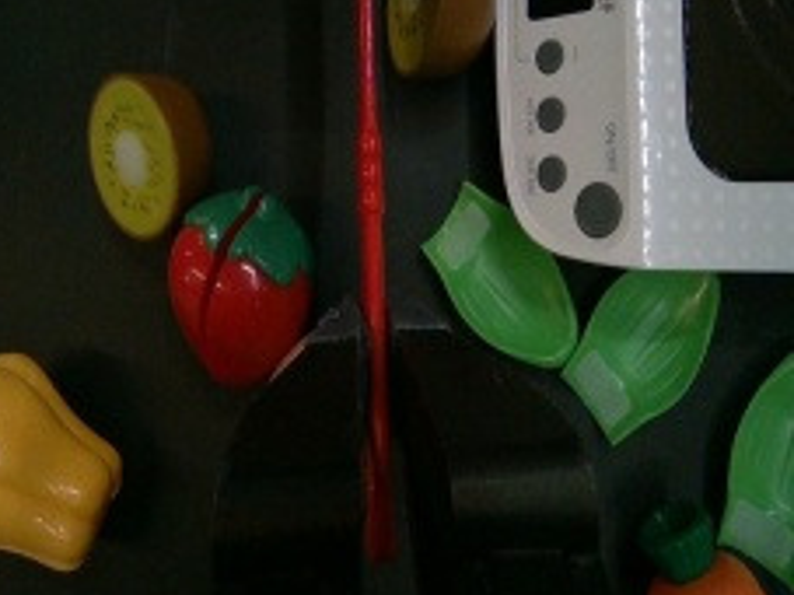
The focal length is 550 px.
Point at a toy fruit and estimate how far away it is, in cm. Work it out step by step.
Location: (239, 264)
Edges: (169, 288), (309, 288)
Span in the image = 309 - 169 = 140 px
Physical span ≈ 4.5 cm
Depth = focal length * physical span / span in the image = 550 * 4.5 / 140 = 17.7 cm
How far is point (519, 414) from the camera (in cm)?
8.3
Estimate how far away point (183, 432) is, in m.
0.209
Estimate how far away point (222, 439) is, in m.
0.207
